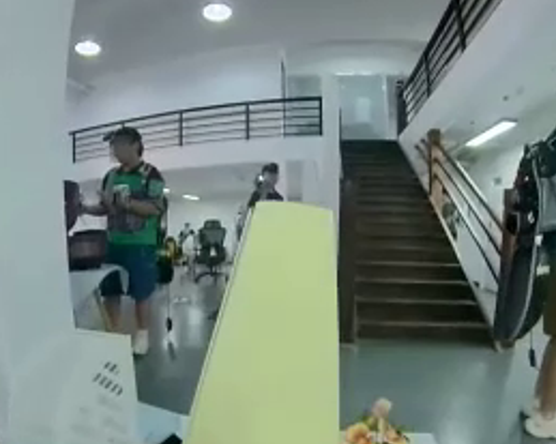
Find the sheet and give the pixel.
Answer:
[256, 442]

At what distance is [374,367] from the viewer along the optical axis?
6.560 ft

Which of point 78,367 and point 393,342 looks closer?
point 78,367

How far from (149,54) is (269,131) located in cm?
328.5

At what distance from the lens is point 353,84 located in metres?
7.259

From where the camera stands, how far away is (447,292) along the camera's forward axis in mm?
2812

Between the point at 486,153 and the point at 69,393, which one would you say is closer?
the point at 69,393

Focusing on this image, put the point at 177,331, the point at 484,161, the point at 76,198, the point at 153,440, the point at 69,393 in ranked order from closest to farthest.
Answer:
the point at 69,393 < the point at 153,440 < the point at 76,198 < the point at 177,331 < the point at 484,161

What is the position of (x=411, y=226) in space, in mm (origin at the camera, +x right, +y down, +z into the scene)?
(1564, 16, 3750)

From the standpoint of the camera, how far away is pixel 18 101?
747 millimetres

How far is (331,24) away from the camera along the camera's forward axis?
20.539 ft

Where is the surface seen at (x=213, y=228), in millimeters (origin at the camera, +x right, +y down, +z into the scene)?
(-1136, 95, 5720)

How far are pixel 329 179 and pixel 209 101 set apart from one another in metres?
5.314

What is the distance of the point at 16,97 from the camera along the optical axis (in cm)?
73.9

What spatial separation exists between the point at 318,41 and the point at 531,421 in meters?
7.186

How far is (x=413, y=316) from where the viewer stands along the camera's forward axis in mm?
2620

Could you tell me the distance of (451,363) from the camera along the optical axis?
6.557ft

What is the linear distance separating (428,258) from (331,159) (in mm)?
1571
